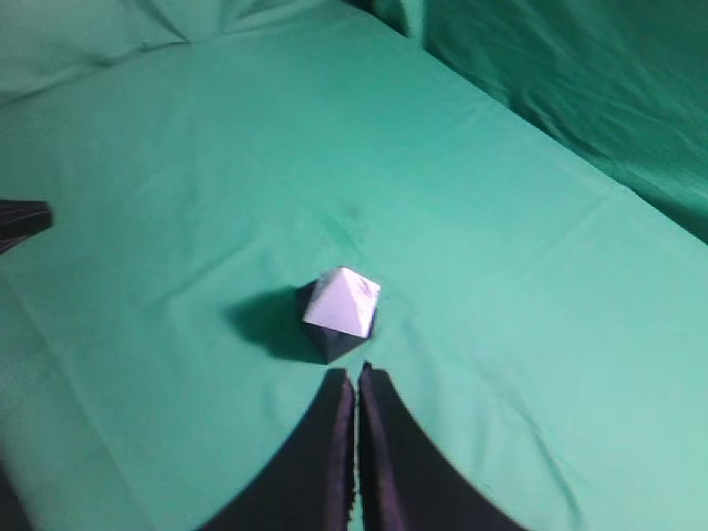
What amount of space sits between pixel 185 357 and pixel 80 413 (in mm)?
105

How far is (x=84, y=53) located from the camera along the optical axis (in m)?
0.808

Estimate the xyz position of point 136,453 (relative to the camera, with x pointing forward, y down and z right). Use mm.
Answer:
(498, 189, -200)

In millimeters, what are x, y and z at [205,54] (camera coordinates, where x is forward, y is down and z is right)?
(873, -305, -242)

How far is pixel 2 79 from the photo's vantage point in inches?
29.62

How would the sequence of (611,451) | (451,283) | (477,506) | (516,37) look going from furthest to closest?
(516,37) > (451,283) > (611,451) > (477,506)

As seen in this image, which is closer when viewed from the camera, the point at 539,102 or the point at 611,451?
the point at 611,451

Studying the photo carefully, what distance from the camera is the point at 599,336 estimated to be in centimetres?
58.6

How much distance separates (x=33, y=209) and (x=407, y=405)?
0.398 m

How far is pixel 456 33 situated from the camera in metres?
0.861

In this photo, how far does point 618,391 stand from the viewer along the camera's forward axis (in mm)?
550

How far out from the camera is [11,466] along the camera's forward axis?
0.488 meters

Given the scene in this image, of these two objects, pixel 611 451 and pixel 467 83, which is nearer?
pixel 611 451

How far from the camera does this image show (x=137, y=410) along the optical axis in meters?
0.521

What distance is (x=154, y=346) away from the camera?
1.843ft

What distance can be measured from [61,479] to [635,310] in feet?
1.964

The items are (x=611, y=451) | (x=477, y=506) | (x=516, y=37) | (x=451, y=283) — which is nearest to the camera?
(x=477, y=506)

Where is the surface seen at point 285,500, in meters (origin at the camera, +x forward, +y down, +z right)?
(0.069, 0.032, -0.009)

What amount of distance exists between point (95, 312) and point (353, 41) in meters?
0.591

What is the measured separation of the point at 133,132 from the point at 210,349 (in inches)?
14.45

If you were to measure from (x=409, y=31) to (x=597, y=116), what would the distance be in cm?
35.4

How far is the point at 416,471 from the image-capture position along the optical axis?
7.7 centimetres

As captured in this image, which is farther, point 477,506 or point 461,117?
point 461,117
